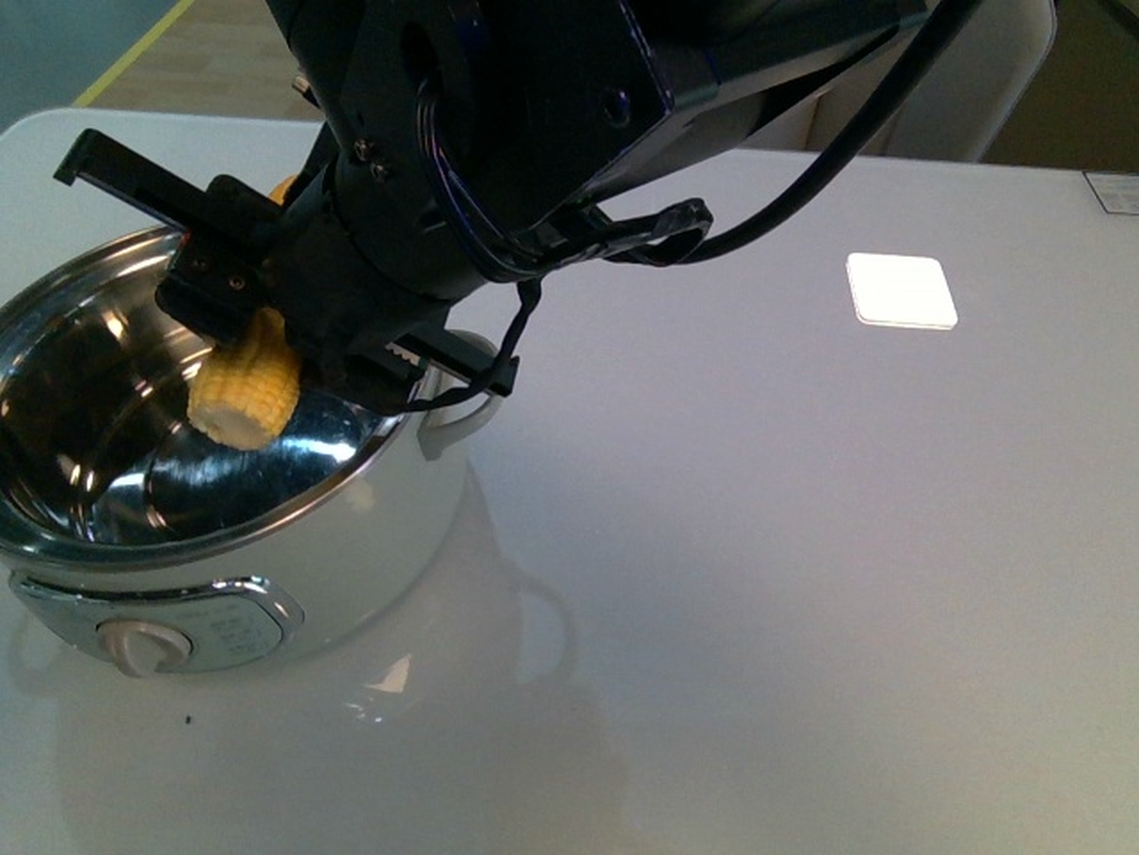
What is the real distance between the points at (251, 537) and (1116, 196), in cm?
84.5
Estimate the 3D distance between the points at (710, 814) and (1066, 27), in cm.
112.4
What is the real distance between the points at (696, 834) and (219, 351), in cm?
33.8
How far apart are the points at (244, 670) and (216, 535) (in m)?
0.087
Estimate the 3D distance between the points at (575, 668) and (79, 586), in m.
0.259
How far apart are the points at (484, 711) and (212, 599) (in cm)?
17.3
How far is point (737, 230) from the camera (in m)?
0.187
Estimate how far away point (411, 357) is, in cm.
29.0
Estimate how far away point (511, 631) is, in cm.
42.0
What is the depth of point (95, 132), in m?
0.216
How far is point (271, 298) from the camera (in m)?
0.240
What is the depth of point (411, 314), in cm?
22.0
